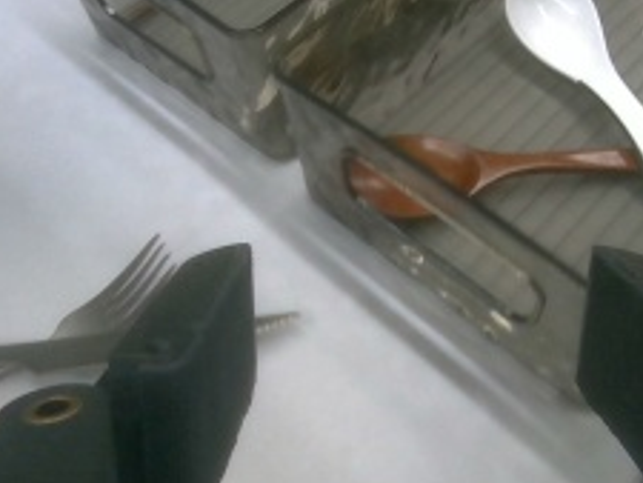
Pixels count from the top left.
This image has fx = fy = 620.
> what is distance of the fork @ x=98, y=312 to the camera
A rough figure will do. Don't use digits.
twenty-six centimetres
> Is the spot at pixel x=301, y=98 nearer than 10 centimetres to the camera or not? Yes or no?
no
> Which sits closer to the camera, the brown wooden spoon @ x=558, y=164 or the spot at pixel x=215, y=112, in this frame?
the brown wooden spoon @ x=558, y=164
